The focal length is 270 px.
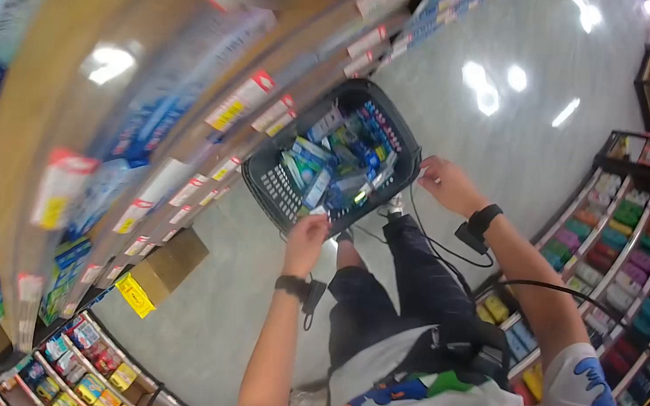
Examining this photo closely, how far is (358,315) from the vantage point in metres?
0.611

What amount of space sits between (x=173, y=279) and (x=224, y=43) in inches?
43.58

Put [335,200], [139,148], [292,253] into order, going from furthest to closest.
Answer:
[335,200], [292,253], [139,148]

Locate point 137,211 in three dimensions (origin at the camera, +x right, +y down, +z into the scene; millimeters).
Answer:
(-288, 16, 344)

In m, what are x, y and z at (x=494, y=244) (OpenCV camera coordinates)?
(0.275, 0.069, 0.373)

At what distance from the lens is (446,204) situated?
1.488 ft

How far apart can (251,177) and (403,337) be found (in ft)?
2.052

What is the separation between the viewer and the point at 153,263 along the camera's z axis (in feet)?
3.086

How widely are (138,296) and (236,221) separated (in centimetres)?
64.7

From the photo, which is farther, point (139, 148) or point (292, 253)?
point (292, 253)

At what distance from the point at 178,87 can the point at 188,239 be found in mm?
1123

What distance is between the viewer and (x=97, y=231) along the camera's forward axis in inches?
13.00

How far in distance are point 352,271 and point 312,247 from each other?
46.9cm

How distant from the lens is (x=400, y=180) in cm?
89.4

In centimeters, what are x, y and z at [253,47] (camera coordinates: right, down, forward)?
(-7.8, -17.3, 25.7)

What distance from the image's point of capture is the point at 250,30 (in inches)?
8.94

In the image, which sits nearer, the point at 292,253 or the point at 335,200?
the point at 292,253

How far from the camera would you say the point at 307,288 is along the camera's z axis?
48.3 centimetres

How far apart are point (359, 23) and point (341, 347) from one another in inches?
25.85

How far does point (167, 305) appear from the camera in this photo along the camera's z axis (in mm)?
1528

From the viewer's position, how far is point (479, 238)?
42.2 cm

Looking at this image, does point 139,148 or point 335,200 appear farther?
point 335,200

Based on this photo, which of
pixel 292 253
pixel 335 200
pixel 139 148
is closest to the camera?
pixel 139 148
